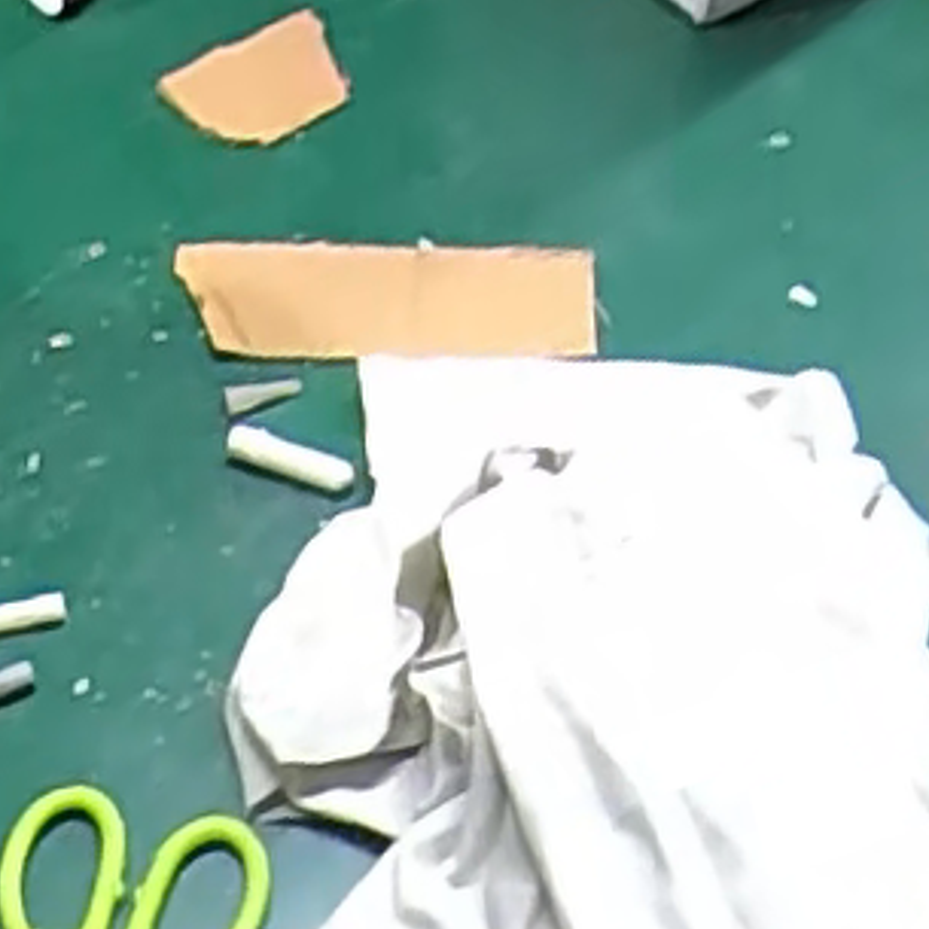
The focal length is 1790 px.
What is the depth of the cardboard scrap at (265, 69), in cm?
54.3
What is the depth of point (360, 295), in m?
0.488
